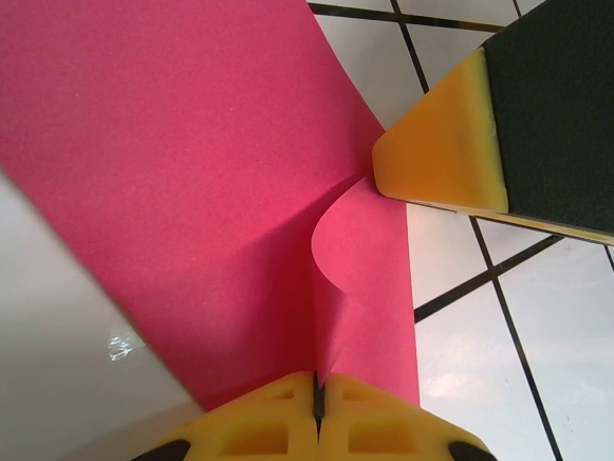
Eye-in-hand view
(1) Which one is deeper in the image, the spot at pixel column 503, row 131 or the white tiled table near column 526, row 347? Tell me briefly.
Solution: The white tiled table near column 526, row 347 is further.
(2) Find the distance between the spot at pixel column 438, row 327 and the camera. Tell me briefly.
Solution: Depth: 128 mm.
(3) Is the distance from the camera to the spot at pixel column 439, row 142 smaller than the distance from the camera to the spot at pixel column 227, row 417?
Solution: Nope.
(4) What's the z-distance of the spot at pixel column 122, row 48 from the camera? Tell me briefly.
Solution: Somewhere near 95 mm.
